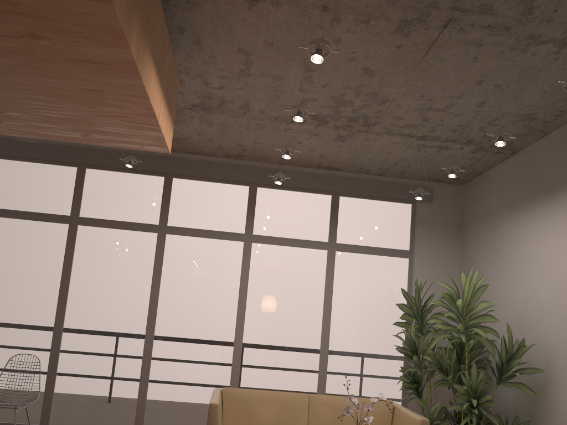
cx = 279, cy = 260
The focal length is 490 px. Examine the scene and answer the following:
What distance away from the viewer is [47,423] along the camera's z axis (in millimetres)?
5396

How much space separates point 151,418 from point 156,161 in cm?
298

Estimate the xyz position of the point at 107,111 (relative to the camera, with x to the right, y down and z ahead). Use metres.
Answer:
(-1.03, -0.89, 2.94)

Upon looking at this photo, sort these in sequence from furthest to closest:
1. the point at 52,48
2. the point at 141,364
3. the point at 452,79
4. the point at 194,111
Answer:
the point at 141,364, the point at 194,111, the point at 452,79, the point at 52,48

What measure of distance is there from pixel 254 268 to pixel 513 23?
12.0 feet

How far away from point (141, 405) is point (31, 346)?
1396 mm

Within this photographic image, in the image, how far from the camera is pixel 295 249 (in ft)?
19.4

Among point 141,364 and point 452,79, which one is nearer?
point 452,79

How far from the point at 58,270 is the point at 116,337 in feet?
3.34

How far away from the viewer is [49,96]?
2801 mm

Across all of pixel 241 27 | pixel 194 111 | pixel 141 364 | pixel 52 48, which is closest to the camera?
pixel 52 48

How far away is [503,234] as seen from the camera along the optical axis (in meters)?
5.13

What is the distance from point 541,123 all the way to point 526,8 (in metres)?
1.69

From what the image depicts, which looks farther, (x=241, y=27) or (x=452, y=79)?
(x=452, y=79)

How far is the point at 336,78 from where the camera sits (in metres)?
3.85

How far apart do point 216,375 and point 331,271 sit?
1823mm

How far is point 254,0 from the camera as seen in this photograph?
300cm

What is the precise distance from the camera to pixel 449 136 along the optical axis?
4749 millimetres

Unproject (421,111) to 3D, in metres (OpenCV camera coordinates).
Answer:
(1.24, -1.30, 4.28)

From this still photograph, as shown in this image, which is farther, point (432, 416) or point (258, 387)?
point (258, 387)

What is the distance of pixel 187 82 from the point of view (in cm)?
412

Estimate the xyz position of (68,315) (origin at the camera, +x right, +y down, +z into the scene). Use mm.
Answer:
(-2410, 629, 5566)

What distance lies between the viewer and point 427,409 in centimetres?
494
